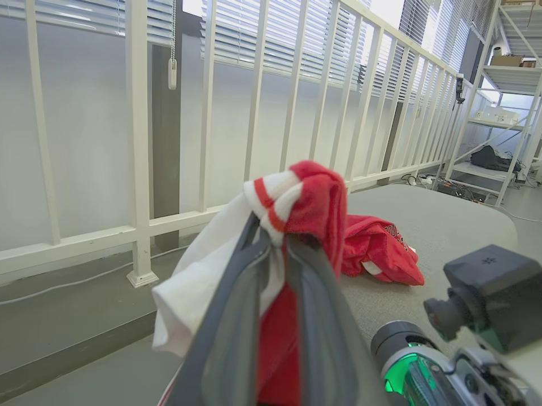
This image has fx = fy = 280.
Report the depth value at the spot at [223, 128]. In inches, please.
About 43.1 inches.
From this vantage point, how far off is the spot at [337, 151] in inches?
About 60.8 inches.
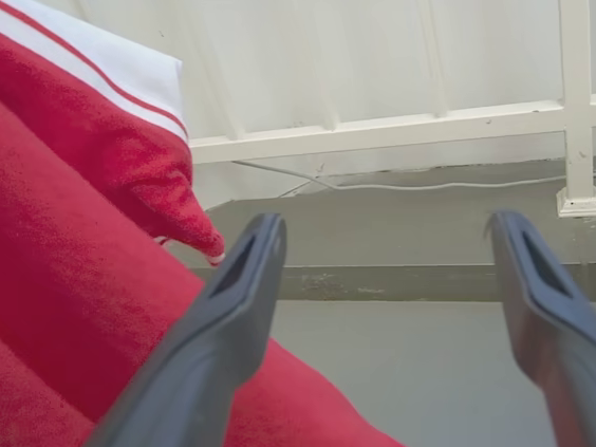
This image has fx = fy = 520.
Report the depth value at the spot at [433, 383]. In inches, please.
About 27.2 inches.
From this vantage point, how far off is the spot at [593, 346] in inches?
About 2.8 inches.
